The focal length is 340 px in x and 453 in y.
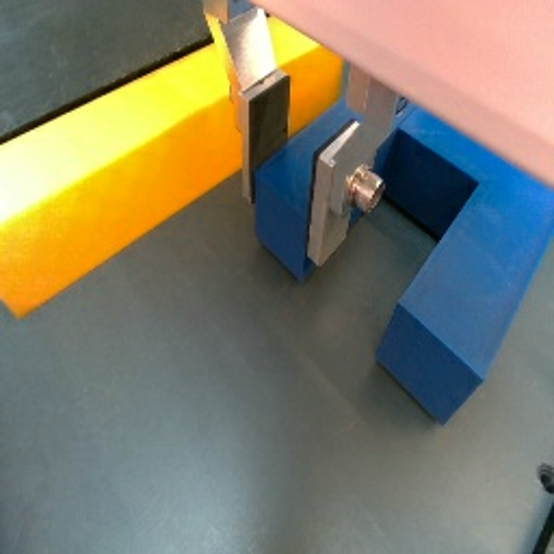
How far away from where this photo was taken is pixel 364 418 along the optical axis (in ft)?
0.421

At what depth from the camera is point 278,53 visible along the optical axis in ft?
0.590

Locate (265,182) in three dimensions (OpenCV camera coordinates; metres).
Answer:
(-0.002, -0.029, 0.136)

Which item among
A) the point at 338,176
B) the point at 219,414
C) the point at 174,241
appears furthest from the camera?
the point at 174,241

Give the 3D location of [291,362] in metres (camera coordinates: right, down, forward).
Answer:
(0.008, 0.025, 0.139)

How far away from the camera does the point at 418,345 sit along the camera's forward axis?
11.7cm

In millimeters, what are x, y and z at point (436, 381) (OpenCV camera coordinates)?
(58, 27, 119)

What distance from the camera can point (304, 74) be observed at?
0.619 feet

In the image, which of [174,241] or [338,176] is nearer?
[338,176]

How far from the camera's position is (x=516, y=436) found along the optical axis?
126 millimetres

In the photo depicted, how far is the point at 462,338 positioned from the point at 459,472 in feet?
0.129

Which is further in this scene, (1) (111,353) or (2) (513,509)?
(1) (111,353)

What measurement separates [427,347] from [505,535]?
0.052m

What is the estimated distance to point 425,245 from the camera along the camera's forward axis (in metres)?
0.168

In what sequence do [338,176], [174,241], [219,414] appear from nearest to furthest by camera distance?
[338,176], [219,414], [174,241]

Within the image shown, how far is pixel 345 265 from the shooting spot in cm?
16.2

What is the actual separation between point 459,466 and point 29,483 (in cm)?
15.2

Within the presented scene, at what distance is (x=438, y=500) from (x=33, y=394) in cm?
15.3

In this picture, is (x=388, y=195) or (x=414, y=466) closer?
(x=414, y=466)

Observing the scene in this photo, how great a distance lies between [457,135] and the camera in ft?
0.513

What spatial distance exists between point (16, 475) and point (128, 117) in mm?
115

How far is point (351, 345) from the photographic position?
143 mm

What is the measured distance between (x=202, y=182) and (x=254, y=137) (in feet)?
0.182
